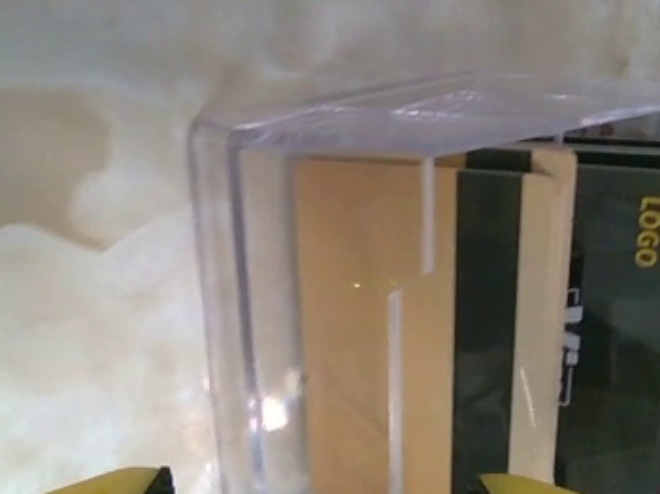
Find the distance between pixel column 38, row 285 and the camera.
131 mm
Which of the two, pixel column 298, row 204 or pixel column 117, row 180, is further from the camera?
pixel column 298, row 204
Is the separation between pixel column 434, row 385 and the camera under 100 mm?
no
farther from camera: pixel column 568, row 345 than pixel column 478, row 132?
yes
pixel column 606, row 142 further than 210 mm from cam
no
